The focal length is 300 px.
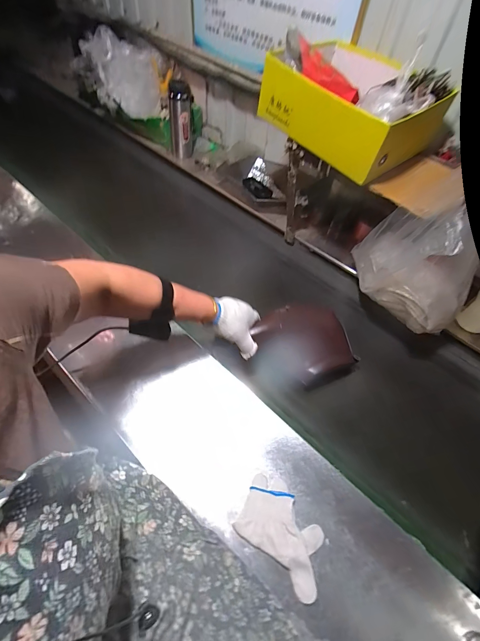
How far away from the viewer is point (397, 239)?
0.65m

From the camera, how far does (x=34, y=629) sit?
17.6 cm

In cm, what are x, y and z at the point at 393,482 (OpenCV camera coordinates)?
(27.8, 29.3, 54.6)

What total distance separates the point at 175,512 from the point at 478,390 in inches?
26.99

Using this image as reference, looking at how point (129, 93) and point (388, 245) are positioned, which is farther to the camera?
point (129, 93)

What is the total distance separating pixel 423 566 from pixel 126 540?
43.4 centimetres

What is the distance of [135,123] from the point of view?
1.18 meters

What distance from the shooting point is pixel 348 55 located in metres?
0.79

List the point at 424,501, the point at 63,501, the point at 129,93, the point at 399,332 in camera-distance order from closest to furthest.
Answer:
the point at 63,501
the point at 424,501
the point at 399,332
the point at 129,93

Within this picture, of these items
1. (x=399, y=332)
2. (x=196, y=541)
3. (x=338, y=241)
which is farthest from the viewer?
(x=338, y=241)

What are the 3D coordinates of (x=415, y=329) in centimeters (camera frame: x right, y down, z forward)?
(37.1, 2.0, 63.4)

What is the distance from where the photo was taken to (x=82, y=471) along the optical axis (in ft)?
0.77

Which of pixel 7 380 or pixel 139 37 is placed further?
pixel 139 37

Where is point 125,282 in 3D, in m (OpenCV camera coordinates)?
(-0.162, -0.053, 0.425)

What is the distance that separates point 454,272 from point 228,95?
98.4cm

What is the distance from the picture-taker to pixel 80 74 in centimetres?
121.6

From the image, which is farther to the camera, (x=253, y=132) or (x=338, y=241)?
(x=253, y=132)

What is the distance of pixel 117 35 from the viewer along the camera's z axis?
44.10 inches

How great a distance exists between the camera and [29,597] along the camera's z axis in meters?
0.17

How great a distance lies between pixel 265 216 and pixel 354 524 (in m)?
0.86

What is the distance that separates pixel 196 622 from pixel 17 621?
0.25m

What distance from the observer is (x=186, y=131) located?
1073mm

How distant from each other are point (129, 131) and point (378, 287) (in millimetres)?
1163
